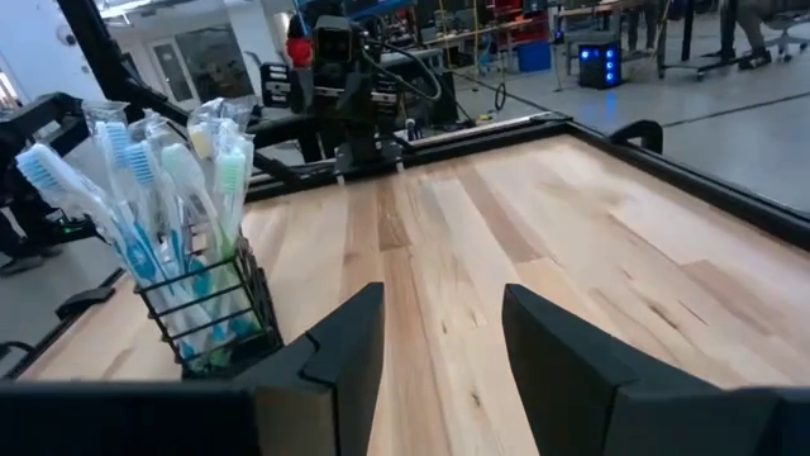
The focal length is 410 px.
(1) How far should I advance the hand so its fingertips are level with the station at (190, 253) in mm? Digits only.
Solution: 183
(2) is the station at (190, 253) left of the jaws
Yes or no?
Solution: yes
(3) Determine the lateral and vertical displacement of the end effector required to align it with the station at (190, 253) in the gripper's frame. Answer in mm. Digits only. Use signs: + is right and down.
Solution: -171, 69
